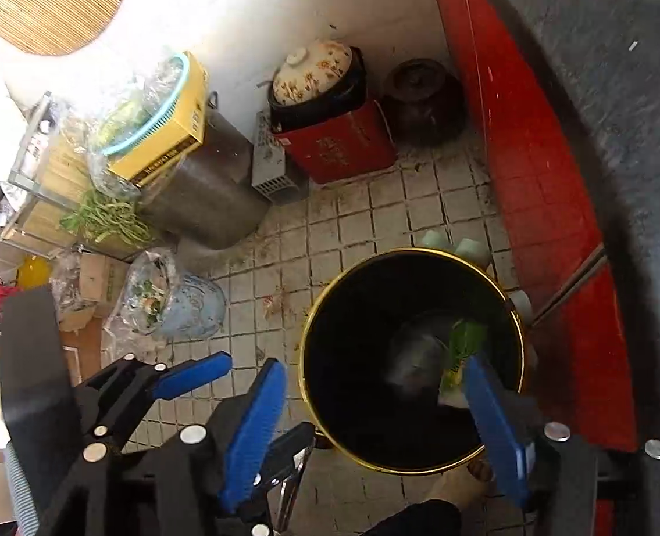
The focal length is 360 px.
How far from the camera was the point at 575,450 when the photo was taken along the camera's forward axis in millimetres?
59

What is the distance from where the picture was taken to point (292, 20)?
2.471 feet

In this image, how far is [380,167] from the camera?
3.194 ft

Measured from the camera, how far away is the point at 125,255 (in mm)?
1199

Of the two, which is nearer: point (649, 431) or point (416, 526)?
point (649, 431)

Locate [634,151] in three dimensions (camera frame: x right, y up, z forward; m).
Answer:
(0.090, 0.037, 0.074)

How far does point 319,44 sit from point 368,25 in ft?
0.468

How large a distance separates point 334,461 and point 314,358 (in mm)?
572

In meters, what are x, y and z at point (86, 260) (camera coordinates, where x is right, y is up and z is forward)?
(-0.914, 0.034, 1.104)

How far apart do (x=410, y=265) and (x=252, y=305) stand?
2.439 ft

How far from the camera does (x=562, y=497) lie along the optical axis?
48 mm

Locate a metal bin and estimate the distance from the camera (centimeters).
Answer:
(207, 197), 92.8 centimeters

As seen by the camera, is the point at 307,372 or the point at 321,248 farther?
the point at 321,248

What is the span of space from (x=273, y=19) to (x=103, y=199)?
623mm

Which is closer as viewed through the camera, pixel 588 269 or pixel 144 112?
pixel 588 269

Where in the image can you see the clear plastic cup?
(413, 354)

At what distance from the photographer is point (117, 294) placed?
3.996 ft

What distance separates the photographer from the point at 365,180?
1.006 metres

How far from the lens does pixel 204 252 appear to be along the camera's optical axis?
1.206 m
